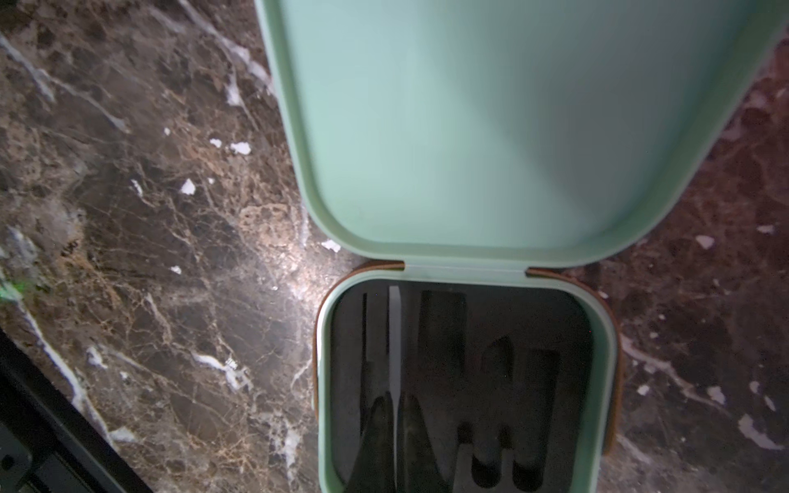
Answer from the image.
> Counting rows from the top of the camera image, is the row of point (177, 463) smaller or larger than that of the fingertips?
Larger
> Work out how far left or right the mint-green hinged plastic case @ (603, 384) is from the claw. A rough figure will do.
Right: 3 inches
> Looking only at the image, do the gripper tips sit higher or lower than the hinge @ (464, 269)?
Lower
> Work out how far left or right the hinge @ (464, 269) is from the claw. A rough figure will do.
Right: 1 inch
